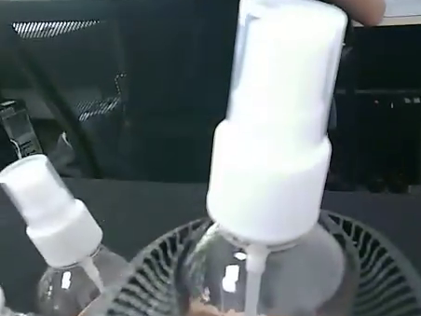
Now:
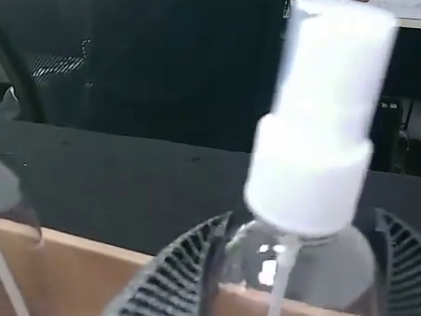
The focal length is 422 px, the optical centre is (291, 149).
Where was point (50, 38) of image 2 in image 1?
[92, 88]
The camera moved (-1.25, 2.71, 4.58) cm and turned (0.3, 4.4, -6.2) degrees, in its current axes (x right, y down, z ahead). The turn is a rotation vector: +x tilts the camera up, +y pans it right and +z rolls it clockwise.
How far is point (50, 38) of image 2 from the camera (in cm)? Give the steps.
In image 1: (92, 88)
Lens distortion: small
Without the rotation = (92, 88) rotated by (-0.3, -4.4, 6.2) degrees = (59, 64)
Disparity in y = 64 - 38 = 26 px
Pixels from centre = 64 - 149 = -85 px
Depth = (focal length × move down - pixels from centre × move ahead) / disparity = (422 × 2.71 - (-85) × 4.58) / 26 = (1143.62 - (-389.3)) / 26 = 1532.92 / 26 = 59.0 cm
